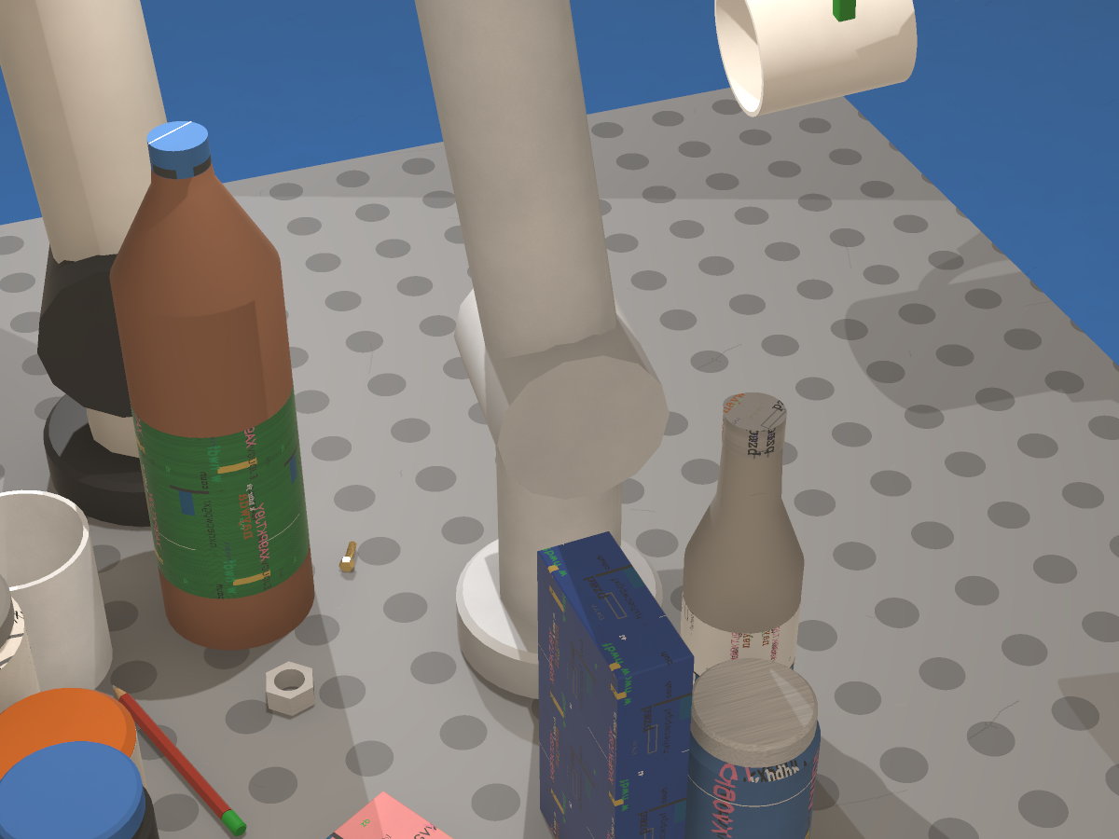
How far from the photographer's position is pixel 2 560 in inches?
44.73

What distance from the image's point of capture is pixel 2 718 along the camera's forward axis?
0.954 metres

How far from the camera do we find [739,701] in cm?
93.8

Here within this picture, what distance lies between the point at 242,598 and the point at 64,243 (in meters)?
0.228

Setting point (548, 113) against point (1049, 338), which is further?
point (1049, 338)

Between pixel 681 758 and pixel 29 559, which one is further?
pixel 29 559

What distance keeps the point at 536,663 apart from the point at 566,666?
0.154 m

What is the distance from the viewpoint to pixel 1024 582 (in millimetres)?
1191

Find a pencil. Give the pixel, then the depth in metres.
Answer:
[182, 763], 1.067 metres

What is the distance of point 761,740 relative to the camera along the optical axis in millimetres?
918

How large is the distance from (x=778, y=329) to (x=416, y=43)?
87.15 inches

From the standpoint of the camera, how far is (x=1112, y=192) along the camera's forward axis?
3093mm

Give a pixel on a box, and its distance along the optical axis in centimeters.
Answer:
(609, 698), 89.1 centimeters

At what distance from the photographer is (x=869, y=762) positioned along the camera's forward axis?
107.8cm

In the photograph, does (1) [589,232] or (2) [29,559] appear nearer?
(1) [589,232]

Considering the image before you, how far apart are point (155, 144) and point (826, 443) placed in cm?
50.9

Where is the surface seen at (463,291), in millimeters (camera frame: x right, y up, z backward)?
(-69, 92, -1437)

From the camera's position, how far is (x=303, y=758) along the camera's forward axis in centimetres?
108.1

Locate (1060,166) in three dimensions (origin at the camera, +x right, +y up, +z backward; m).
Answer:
(0.791, 0.400, -3.155)
